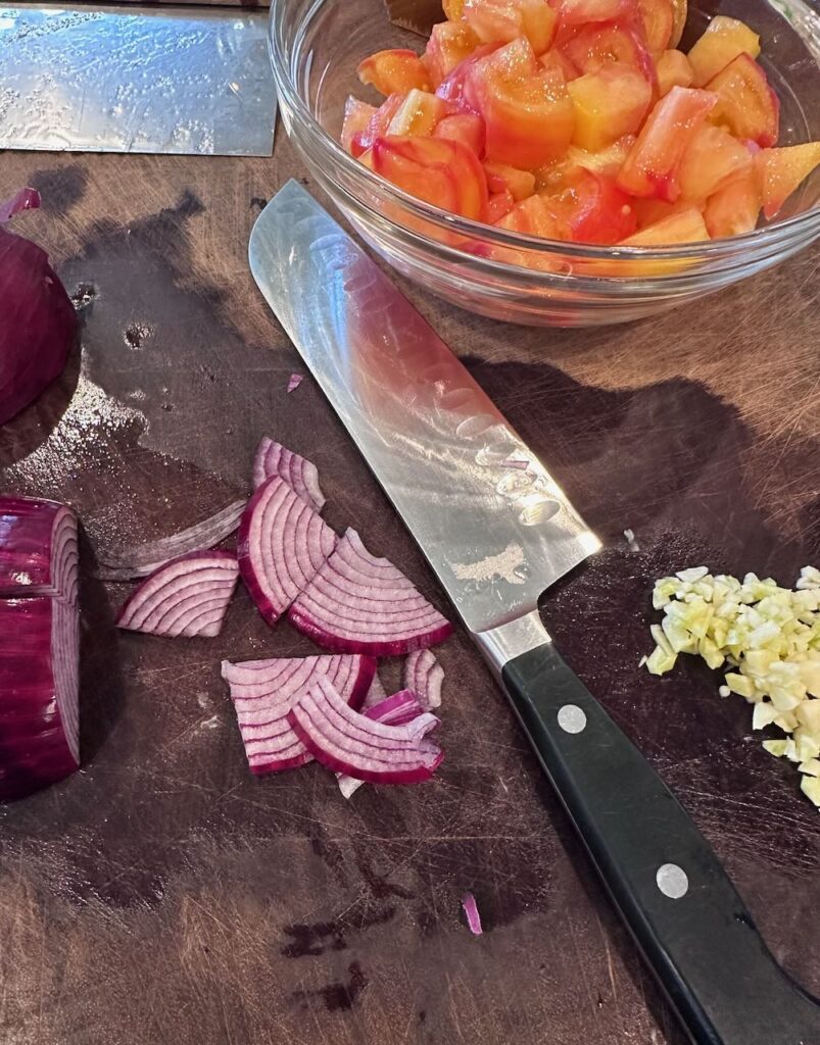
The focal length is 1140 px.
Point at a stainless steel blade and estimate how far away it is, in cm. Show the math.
Pixel: (419, 417)
Opposite edges: (268, 204), (537, 596)
Span in pixels = √((537 − 268)² + (596 − 204)²) = 475 px
Physical span ≈ 12.6 cm
Distance from the camera = focal length × physical span ÷ span in pixels = 1140 × 12.6 ÷ 475 = 30.2 cm
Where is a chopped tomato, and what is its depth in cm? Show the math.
Pixel: (434, 172)
Opposite edges: (374, 144), (486, 197)
Span in pixels = √((486 − 374)² + (197 − 144)²) = 124 px
Physical span ≈ 3.1 cm
Distance from the camera = focal length × physical span ÷ span in pixels = 1140 × 3.1 ÷ 124 = 28.5 cm
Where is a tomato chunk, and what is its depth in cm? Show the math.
Pixel: (521, 106)
Opposite edges: (497, 50), (545, 162)
Span in pixels = √((545 − 497)² + (162 − 50)²) = 122 px
Physical span ≈ 3.0 cm
Distance from the camera = focal length × physical span ÷ span in pixels = 1140 × 3.0 ÷ 122 = 28.0 cm
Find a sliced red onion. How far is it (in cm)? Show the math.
Pixel: (365, 605)
Opposite edges: (306, 586), (448, 635)
Span in pixels = √((448 − 306)² + (635 − 586)²) = 150 px
Physical span ≈ 3.8 cm
Distance from the camera = focal length × physical span ÷ span in pixels = 1140 × 3.8 ÷ 150 = 28.9 cm
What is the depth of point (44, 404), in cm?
31.6
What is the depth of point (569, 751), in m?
0.258
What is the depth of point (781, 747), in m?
0.272
